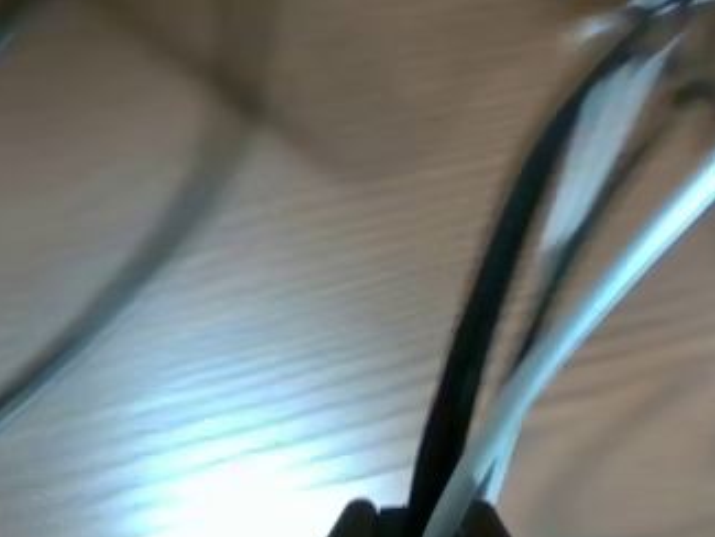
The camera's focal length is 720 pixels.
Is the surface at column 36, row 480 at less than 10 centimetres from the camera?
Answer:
No
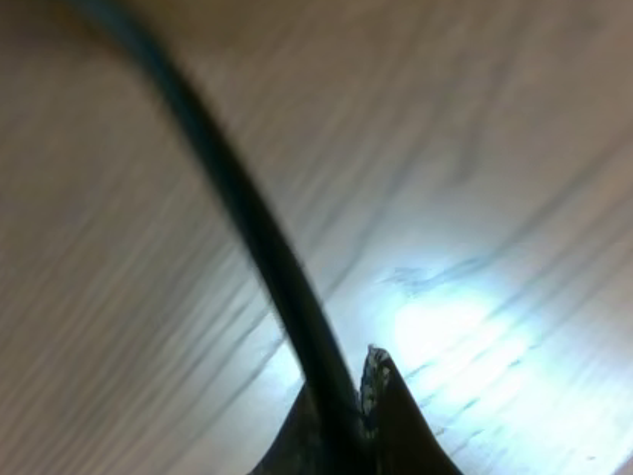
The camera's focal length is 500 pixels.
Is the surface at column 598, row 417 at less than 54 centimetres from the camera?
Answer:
Yes
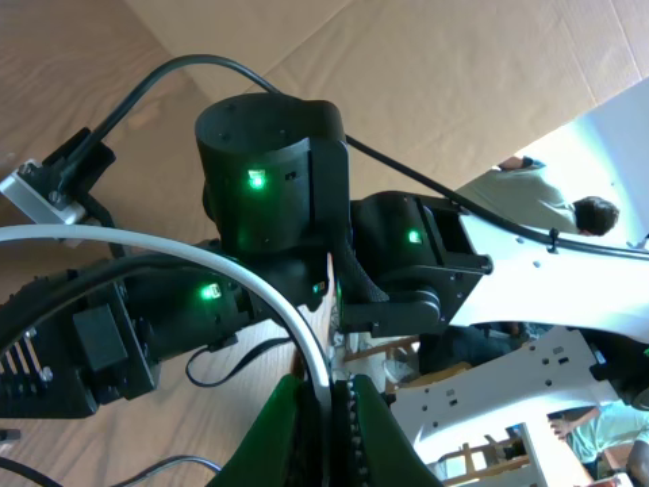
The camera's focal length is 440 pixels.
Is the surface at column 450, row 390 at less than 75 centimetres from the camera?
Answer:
Yes
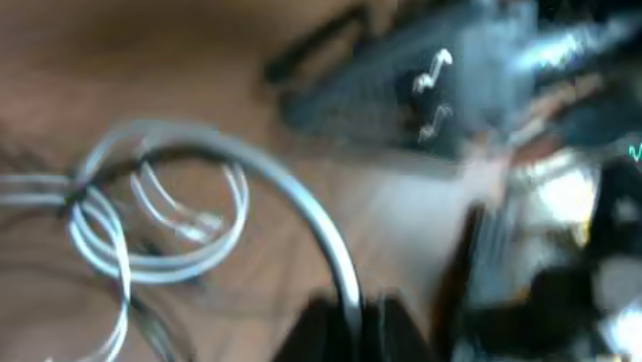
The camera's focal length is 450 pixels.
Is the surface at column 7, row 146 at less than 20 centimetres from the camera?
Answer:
No
